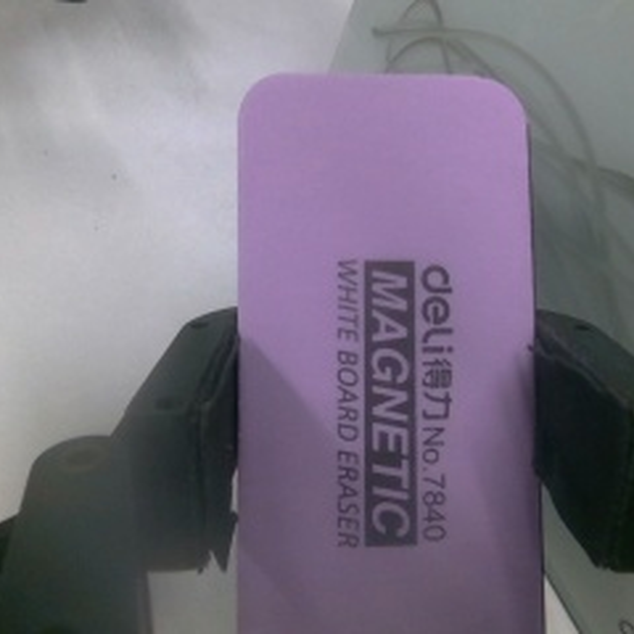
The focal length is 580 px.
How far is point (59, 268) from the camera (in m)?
0.20
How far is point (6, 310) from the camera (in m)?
0.19
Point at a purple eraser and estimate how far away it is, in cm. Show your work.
Position in the image: (389, 484)
Endpoints: (241, 355), (529, 355)
Apparent span = 529 - 241 = 288 px
True span ≈ 4.2 cm
Depth = focal length · true span / apparent span = 580 · 4.2 / 288 = 8.5 cm
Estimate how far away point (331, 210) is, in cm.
8.3
